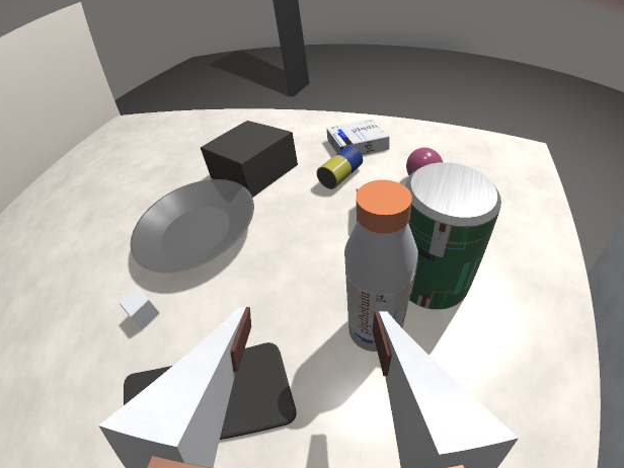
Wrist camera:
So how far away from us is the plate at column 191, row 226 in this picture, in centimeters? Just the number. 39
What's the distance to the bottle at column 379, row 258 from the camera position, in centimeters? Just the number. 18
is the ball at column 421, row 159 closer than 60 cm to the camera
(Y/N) Y
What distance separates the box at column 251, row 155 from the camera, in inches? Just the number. 15
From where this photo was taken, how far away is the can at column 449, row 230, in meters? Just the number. 0.20
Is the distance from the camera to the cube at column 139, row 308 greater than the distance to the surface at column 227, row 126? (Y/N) N
